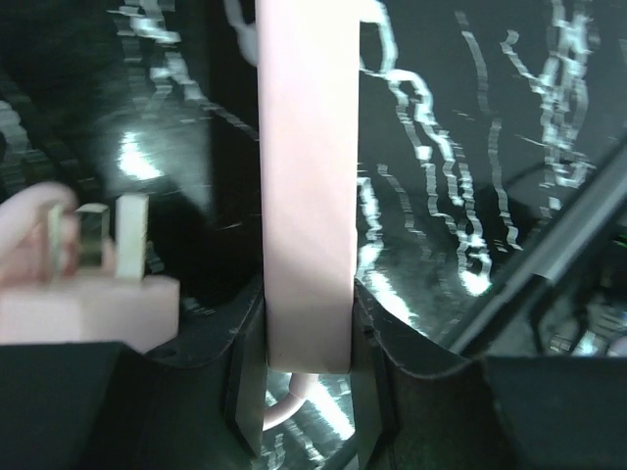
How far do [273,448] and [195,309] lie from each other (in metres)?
0.081

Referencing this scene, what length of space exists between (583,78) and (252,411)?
0.286m

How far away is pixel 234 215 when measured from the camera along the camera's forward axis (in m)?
0.141

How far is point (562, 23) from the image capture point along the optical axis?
0.224 m

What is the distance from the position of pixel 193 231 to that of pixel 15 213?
5.0 cm

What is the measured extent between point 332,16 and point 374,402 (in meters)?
0.097

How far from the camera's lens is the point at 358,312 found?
0.114 meters

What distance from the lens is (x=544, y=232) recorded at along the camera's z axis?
0.273 m

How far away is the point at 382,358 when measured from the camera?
0.255 feet

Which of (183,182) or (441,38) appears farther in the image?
(441,38)

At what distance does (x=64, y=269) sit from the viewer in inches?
4.61

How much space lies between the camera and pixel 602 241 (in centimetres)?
29.0

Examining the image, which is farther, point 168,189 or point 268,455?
point 268,455

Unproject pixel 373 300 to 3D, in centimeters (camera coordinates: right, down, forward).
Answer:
(1.8, 1.9, 11.9)

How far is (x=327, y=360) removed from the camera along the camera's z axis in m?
0.122

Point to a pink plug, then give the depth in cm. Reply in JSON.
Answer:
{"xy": [87, 284], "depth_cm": 11.8}

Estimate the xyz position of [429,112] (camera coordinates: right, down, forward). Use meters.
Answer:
(0.055, -0.061, 0.182)
